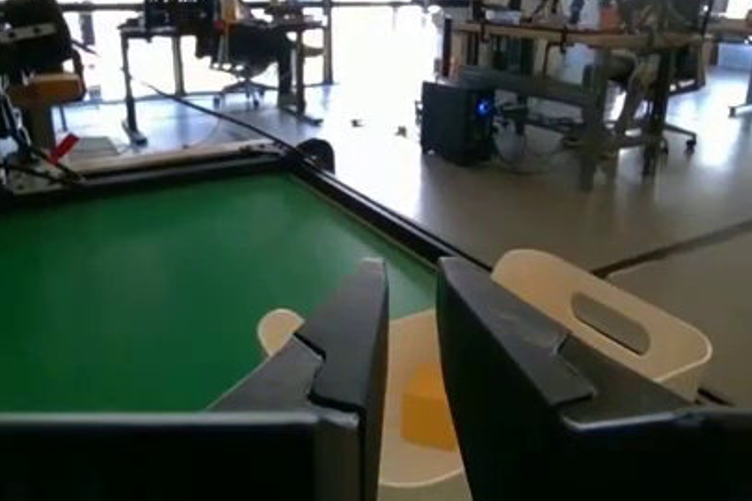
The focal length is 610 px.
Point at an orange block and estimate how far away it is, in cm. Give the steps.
Location: (427, 418)
Opposite edges: (415, 374), (430, 445)
Size in pixels = sqrt((430 - 415)^2 + (445 - 374)^2) = 73 px
Physical size: about 3.9 cm
Depth = focal length * physical size / size in pixels = 610 * 3.9 / 73 = 32.6 cm
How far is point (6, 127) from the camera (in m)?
0.659
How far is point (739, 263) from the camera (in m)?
2.536
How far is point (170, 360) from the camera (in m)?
0.406
